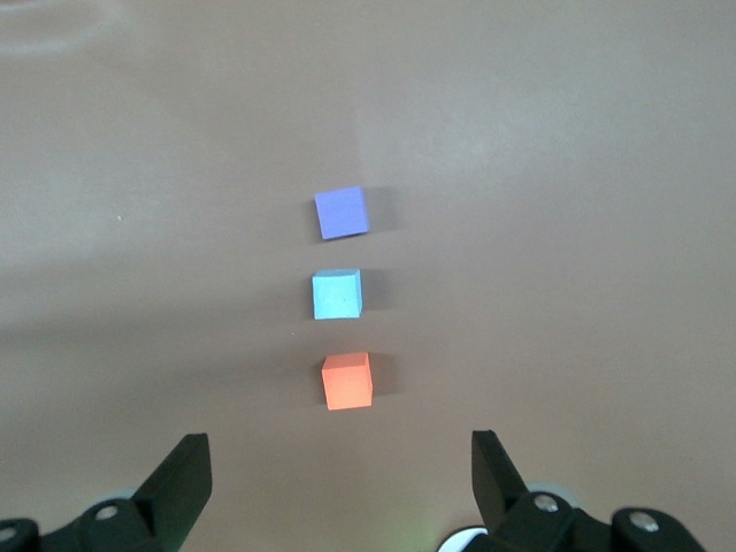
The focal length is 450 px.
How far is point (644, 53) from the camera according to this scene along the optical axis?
577 millimetres

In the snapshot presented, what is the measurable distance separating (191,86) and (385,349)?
1.535ft

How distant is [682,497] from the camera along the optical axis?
0.68m

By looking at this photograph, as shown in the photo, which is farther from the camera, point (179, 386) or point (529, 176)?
point (179, 386)

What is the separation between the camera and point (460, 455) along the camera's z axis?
69.3cm

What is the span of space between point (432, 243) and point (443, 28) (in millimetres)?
287

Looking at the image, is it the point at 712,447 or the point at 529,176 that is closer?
the point at 529,176

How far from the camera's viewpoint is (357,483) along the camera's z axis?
71.3 cm

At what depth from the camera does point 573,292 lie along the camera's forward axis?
0.64m

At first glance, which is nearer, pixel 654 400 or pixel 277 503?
pixel 654 400

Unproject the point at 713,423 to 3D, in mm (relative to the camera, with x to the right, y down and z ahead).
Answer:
(512, 218, 659)

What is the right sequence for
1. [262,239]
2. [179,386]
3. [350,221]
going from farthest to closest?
[179,386]
[262,239]
[350,221]

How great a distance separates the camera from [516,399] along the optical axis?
2.203ft

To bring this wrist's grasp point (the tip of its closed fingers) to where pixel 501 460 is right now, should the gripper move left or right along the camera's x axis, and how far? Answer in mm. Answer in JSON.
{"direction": "right", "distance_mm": 48}

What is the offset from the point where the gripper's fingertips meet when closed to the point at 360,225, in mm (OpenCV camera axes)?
(-3, -128, 427)

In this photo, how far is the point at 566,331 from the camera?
64.8 cm

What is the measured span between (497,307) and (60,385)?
2.306 feet

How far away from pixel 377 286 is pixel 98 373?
0.47 meters

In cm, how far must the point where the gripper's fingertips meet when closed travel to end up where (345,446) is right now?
57.8

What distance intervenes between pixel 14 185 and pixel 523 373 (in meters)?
0.81

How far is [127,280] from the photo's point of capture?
26.63 inches

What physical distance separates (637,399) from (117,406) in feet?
2.66

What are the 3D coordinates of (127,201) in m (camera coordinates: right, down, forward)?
(-0.361, -0.113, 0.655)

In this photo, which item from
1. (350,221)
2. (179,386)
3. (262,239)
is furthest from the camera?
(179,386)

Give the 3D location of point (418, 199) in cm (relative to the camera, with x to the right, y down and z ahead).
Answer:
(6.6, -11.0, 62.9)

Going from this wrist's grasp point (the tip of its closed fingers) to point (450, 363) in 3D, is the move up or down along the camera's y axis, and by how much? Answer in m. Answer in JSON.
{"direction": "down", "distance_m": 0.070}

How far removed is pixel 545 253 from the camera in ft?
2.07
